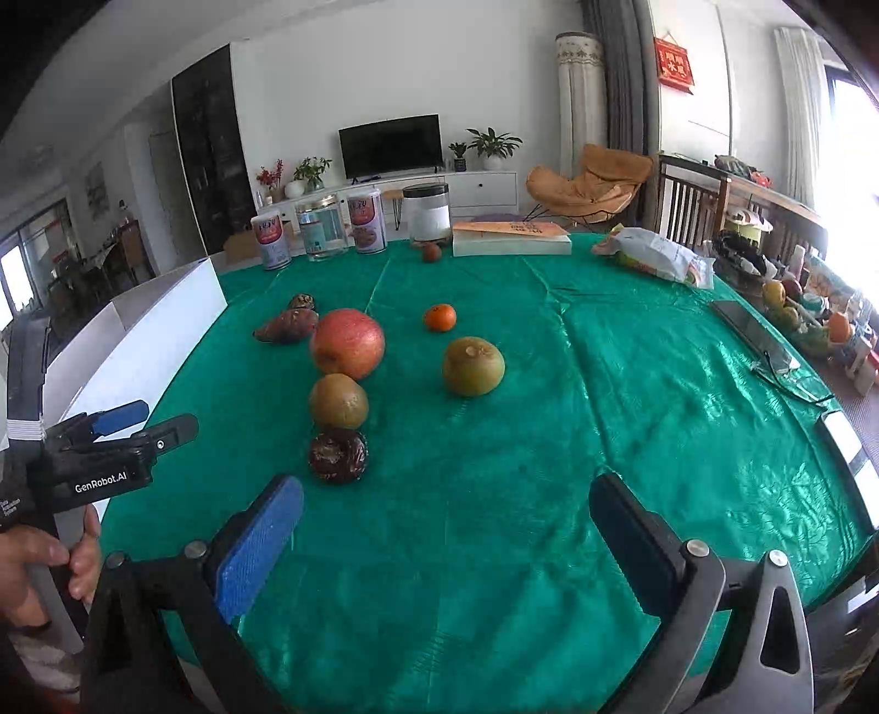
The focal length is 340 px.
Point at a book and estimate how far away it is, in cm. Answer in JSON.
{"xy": [471, 239], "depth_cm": 55.7}
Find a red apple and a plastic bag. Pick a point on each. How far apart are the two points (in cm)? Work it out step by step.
Red apple: at (346, 340), depth ≈ 29.3 cm
Plastic bag: at (651, 254), depth ≈ 45.5 cm
Offset across the image ≈ 46.1 cm
Depth offset = 45.5 - 29.3 = 16.2 cm
Straight-line distance = √(offset across the image² + depth offset²) = √(46.1² + 16.2²) = 48.9 cm
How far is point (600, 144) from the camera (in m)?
2.053
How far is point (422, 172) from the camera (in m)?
2.579
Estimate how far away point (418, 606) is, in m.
0.165
